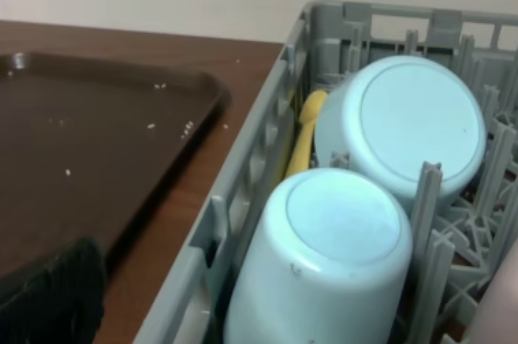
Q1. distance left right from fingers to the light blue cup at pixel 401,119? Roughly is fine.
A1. 6 centimetres right

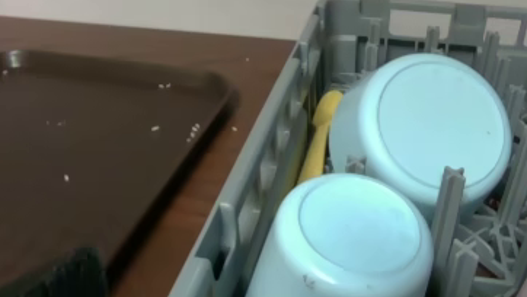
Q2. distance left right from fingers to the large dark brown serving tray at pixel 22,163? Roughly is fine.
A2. 25 centimetres left

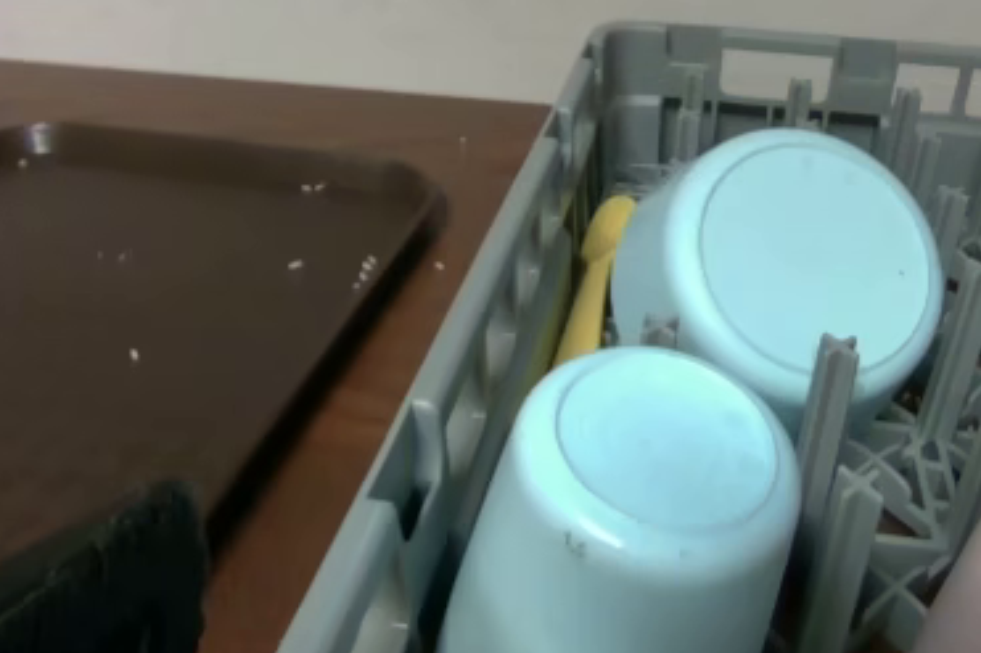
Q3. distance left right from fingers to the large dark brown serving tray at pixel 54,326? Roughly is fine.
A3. 25 centimetres left

